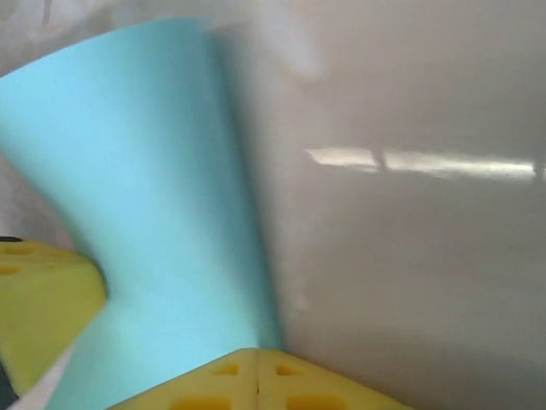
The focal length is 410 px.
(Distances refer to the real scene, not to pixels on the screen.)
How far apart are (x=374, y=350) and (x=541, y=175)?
4.1cm

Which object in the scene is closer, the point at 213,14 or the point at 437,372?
the point at 437,372

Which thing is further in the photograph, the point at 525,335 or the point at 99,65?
the point at 99,65

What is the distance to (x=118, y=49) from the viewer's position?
0.08 m

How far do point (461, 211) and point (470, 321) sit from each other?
0.70 inches

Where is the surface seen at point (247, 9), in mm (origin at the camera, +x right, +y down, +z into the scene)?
(-5, -40, 85)

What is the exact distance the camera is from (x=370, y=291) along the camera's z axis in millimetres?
76

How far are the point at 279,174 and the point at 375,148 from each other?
0.85 inches

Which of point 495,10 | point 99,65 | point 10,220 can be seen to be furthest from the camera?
point 10,220

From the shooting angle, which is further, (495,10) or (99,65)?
(99,65)

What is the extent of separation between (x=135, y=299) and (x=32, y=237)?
9.0cm

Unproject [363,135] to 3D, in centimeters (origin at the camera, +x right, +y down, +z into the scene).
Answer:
(1.6, -1.2, 7.3)

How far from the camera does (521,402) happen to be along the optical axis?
62 millimetres

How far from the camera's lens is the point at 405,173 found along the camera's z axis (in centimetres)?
6.9

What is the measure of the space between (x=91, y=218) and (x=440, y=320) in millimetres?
88

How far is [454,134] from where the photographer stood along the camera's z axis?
0.06 m

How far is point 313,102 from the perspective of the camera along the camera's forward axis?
78mm

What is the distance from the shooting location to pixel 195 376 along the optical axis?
2.96 inches

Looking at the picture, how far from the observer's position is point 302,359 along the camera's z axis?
8.8 cm

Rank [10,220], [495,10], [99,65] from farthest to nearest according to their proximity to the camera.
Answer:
[10,220] → [99,65] → [495,10]

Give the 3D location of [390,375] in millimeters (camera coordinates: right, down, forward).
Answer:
(22, 31, 75)

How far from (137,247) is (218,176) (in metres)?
0.04

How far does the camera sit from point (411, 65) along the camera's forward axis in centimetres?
6.6
